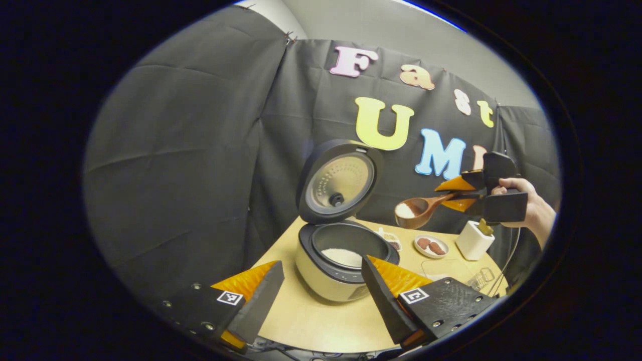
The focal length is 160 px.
the point at <374, 181> depth value (cm): 46.7
the point at <214, 100> to the point at <271, 163> straight line (cm): 51.0
sensor-to-point at <271, 163> distance (cm): 87.2
farther object (the point at <361, 220> | the point at <303, 189>): point at <361, 220>
camera depth of the point at <438, 118> (cm): 71.5
